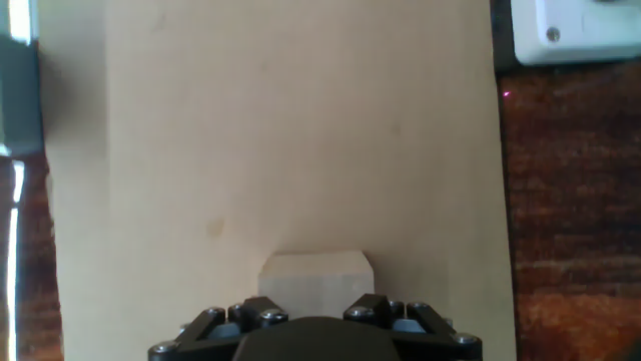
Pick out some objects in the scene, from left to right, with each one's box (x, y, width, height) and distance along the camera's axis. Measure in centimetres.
cardboard sheet: [40, 0, 476, 361]; 28.8 cm
white plastic box: [511, 0, 130, 65]; 25.4 cm

